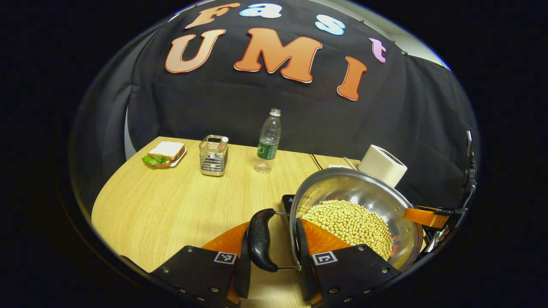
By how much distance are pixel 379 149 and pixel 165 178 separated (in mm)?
819

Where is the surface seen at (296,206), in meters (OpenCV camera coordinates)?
(0.026, 0.067, 0.146)

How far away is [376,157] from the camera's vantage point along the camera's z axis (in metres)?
0.48

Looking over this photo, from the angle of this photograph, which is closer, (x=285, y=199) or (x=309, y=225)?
(x=309, y=225)

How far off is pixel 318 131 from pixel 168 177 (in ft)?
2.29

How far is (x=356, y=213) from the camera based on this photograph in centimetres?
22.0

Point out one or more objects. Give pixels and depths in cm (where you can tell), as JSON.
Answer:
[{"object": "plate", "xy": [176, 162], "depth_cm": 38.4}, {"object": "steel pot", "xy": [342, 188], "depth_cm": 24.7}, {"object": "water bottle", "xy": [269, 140]}, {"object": "metal wire holder", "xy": [213, 156]}]

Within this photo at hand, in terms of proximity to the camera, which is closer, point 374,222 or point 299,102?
point 374,222

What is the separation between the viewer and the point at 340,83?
525 millimetres

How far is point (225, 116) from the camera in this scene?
60.5 centimetres

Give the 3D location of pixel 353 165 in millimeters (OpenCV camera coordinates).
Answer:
(403, 55, 608)

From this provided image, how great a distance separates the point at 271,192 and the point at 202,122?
536 millimetres

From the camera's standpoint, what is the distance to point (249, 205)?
12.76 inches

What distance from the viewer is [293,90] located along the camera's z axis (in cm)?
54.1

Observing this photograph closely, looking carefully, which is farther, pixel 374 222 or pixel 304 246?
pixel 374 222

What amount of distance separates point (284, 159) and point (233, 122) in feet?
1.05

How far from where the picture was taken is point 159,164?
1.081 ft

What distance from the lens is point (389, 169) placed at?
1.291 ft
